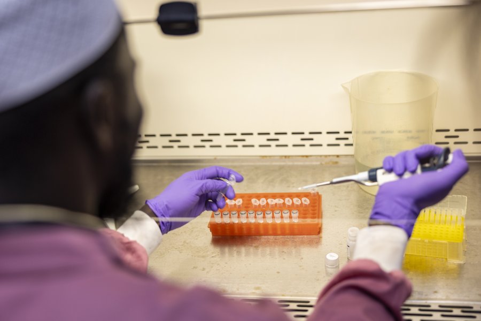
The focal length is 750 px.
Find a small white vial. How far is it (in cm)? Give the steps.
Location: (351, 241)
Edges: (349, 259), (353, 227)
Span in the image = sqrt((353 - 349)^2 + (259 - 227)^2) = 32 px
Real span ≈ 5.7 cm
Distance from the camera = focal length * real span / span in the image = 750 * 5.7 / 32 = 133.6 cm
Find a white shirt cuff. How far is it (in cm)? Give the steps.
Location: (382, 246)
Edges: (356, 241), (404, 251)
Span in the image = sqrt((404 - 356)^2 + (251 - 241)^2) = 49 px
Real span ≈ 7.4 cm
Distance from the camera = focal length * real span / span in the image = 750 * 7.4 / 49 = 113.3 cm
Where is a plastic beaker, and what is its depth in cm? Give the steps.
Location: (389, 115)
Edges: (356, 171), (416, 73)
Span in the image = sqrt((416 - 356)^2 + (171 - 73)^2) = 115 px
Real span ≈ 22.7 cm
Distance from the camera = focal length * real span / span in the image = 750 * 22.7 / 115 = 148.0 cm
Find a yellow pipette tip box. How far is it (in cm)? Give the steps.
Location: (441, 230)
Edges: (425, 255), (463, 196)
Span in the image = sqrt((463 - 425)^2 + (255 - 196)^2) = 70 px
Real span ≈ 12.4 cm
Distance from the camera = focal length * real span / span in the image = 750 * 12.4 / 70 = 132.9 cm
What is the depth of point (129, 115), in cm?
95.3
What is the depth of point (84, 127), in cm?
88.6
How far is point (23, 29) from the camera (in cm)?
84.5
